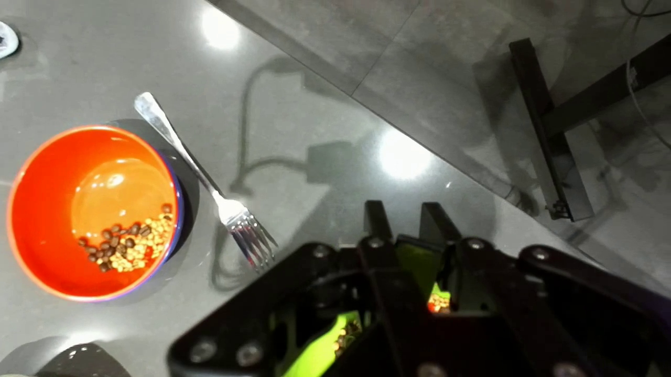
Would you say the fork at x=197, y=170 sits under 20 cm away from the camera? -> No
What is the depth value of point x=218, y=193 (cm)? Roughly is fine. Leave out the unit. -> 35
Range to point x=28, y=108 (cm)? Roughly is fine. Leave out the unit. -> 38
